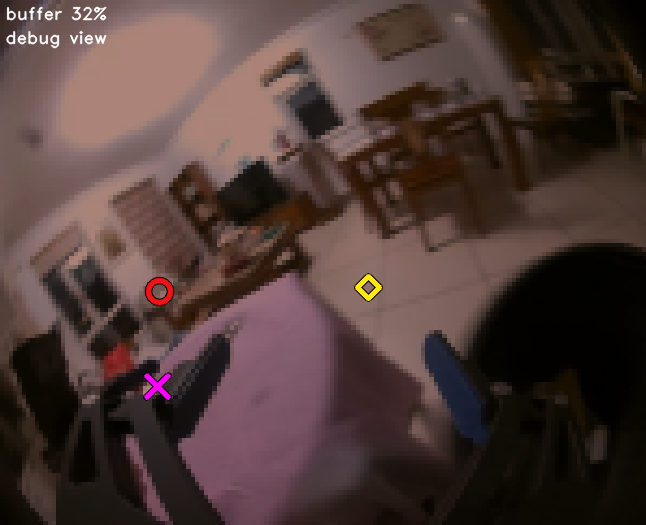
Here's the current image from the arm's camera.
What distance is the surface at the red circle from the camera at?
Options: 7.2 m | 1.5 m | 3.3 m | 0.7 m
3.3 m

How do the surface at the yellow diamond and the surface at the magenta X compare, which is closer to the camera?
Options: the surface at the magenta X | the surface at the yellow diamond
the surface at the magenta X

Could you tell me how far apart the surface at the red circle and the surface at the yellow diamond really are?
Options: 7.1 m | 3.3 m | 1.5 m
3.3 m

